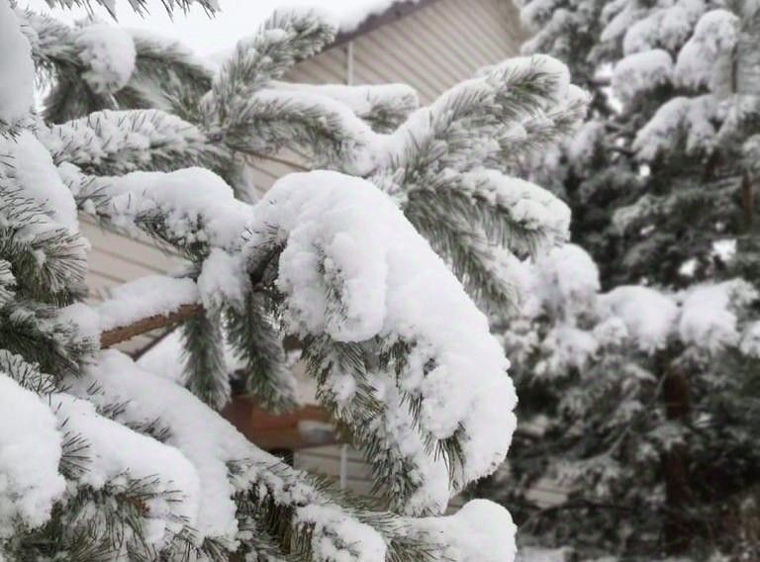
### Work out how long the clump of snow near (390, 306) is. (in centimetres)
25.9 centimeters

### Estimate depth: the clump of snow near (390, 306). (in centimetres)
81.7 centimeters

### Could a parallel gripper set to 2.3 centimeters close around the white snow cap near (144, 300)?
no

